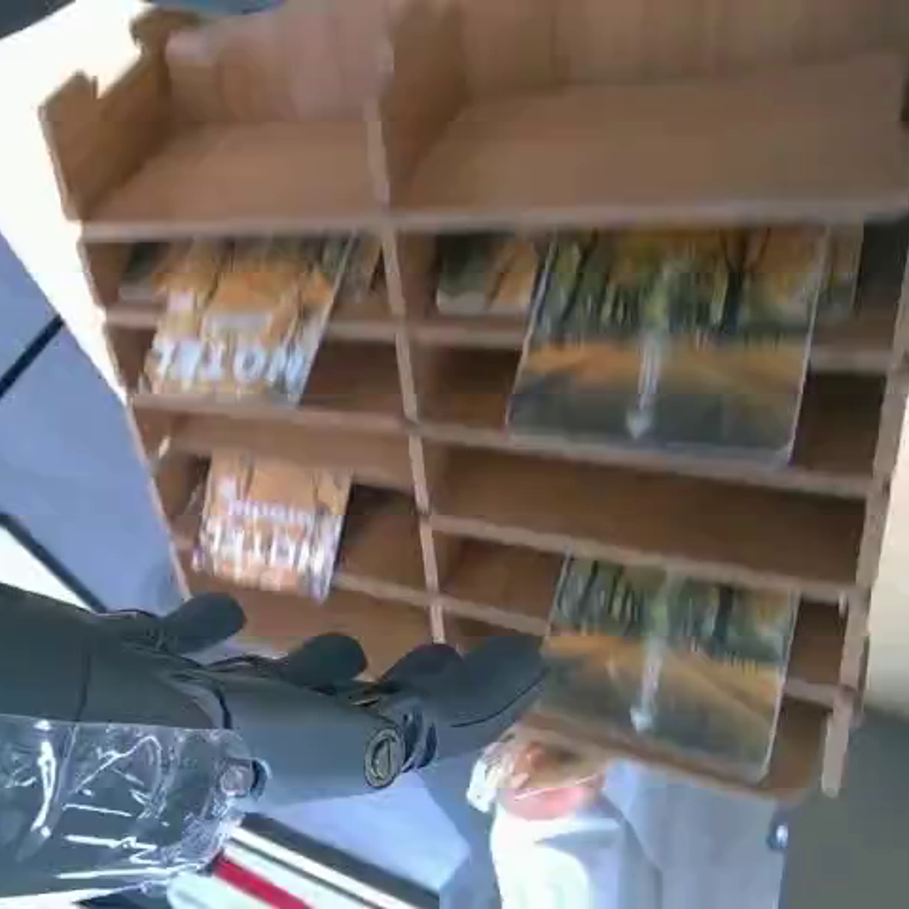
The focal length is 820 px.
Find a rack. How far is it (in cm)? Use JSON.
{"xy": [391, 122], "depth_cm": 17.2}
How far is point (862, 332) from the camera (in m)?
0.14
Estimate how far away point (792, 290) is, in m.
0.15
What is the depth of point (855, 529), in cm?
16.7
